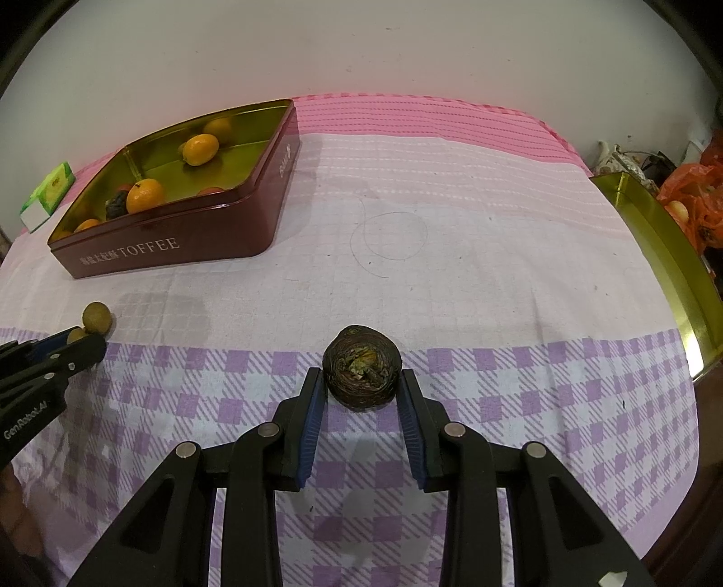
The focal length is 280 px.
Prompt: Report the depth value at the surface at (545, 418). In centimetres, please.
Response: Close to 11.4 centimetres.

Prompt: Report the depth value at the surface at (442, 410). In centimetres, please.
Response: Close to 9.1 centimetres.

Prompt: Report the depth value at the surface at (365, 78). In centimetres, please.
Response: Close to 31.8 centimetres.

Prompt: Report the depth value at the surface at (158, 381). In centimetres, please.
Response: Close to 12.2 centimetres.

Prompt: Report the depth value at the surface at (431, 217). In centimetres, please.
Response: Close to 18.8 centimetres.

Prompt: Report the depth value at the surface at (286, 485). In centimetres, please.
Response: Close to 6.5 centimetres.

